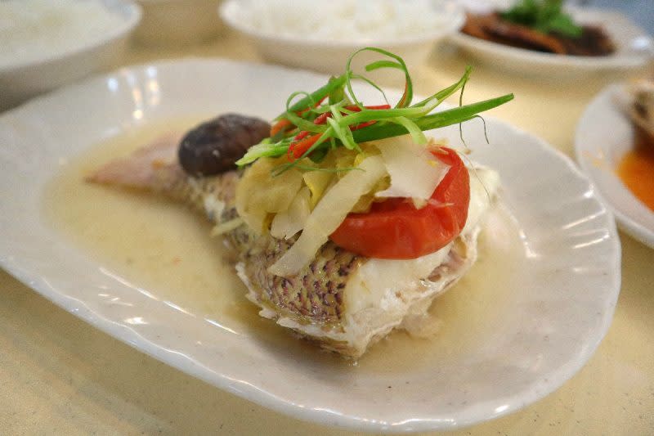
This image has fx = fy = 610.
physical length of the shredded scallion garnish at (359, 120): 0.105 metres
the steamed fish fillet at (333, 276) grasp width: 0.093 metres
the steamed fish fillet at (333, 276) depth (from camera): 0.218 metres
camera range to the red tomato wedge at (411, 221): 0.210 metres
